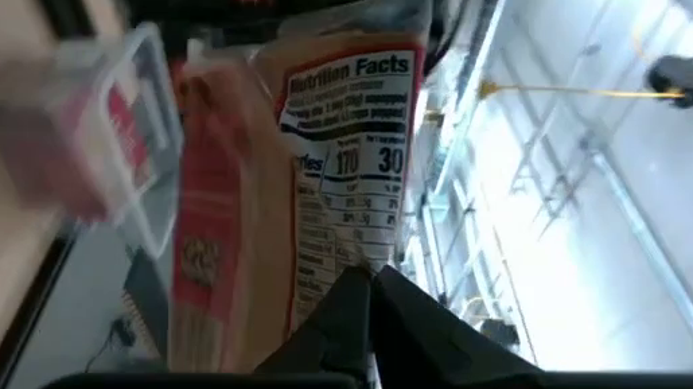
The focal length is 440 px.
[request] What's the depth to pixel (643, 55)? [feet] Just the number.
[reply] 9.3
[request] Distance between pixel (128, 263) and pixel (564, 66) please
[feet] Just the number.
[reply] 11.7
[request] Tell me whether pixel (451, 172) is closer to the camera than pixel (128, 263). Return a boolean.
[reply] False
